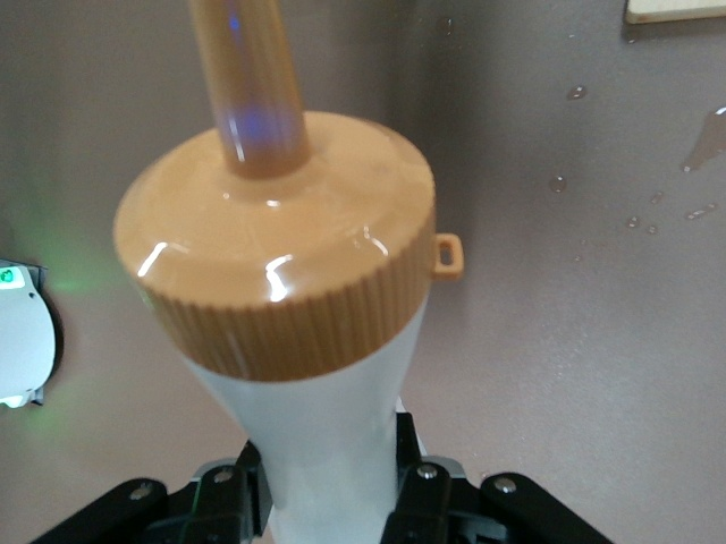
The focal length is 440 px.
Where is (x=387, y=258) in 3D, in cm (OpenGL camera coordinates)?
(0.3, 0.2, -6.3)

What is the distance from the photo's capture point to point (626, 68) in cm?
29.2

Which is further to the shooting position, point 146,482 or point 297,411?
point 146,482

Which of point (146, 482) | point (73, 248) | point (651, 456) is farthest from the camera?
point (73, 248)

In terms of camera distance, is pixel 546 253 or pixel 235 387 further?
pixel 546 253

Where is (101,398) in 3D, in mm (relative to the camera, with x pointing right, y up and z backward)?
(-321, -152, -529)

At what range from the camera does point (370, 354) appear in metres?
0.07

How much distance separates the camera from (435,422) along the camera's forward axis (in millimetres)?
359

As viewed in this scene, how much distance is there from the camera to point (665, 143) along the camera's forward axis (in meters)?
0.29

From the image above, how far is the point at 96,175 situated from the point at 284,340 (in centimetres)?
55.8

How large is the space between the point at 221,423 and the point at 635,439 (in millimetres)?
370

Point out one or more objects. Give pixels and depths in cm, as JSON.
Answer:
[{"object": "orange cap", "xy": [278, 273], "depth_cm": 5.9}]

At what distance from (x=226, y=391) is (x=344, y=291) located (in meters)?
0.03

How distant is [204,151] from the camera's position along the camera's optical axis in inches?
2.81

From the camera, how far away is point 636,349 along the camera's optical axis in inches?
11.73

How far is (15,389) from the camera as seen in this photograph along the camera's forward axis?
0.53 metres

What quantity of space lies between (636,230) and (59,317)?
0.64 metres

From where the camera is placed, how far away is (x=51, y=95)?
538 millimetres
